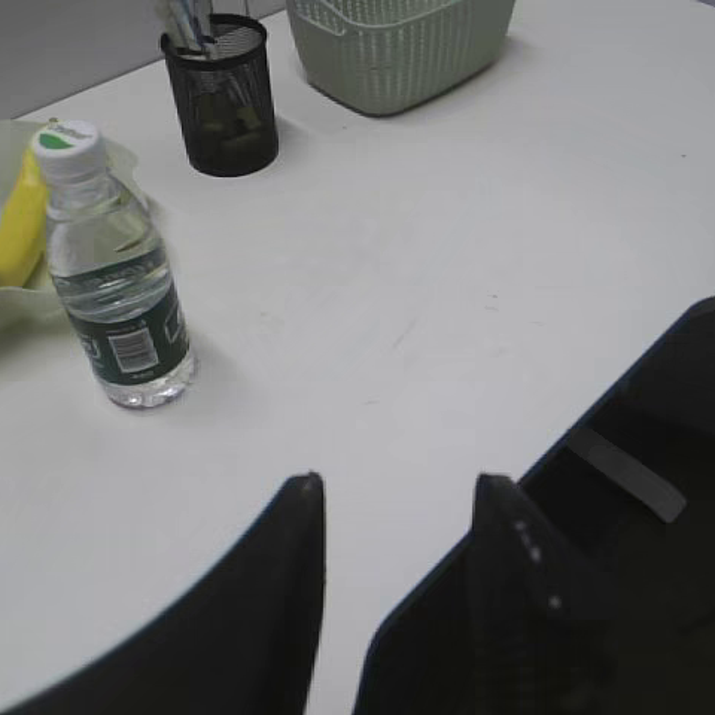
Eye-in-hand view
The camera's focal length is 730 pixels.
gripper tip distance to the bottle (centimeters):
28.8
